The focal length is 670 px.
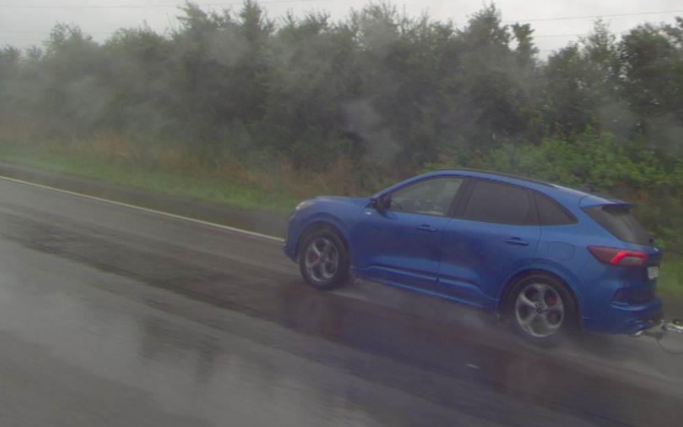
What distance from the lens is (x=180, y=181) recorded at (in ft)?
77.7

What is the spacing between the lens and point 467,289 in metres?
6.91

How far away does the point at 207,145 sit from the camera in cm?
2535

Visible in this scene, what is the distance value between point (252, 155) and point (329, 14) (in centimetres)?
642

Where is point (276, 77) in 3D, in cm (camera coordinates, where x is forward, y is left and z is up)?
(2358, 225, 459)

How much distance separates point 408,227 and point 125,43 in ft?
87.5

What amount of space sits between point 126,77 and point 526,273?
26369mm

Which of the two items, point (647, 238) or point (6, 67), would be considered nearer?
point (647, 238)

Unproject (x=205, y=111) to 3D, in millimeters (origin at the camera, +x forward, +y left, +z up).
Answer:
(28145, 5517, 4071)

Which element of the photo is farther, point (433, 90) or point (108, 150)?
point (108, 150)

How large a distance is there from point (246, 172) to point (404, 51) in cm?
669

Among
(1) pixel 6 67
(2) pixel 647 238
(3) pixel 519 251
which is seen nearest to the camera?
(2) pixel 647 238

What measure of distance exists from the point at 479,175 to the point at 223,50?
1185 cm

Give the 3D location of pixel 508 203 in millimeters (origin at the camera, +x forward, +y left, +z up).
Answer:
(6595, -1674, 88)

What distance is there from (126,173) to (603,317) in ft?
72.9

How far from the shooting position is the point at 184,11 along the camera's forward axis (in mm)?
26489

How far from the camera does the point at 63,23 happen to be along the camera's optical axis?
110ft

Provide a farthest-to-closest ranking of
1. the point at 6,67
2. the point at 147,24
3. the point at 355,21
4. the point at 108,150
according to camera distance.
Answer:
the point at 6,67, the point at 147,24, the point at 108,150, the point at 355,21

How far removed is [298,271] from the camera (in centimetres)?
918

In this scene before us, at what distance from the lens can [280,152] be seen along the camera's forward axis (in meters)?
23.6

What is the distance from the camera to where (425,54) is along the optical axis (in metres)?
21.6

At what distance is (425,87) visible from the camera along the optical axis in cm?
2176

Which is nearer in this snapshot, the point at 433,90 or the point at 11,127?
the point at 433,90
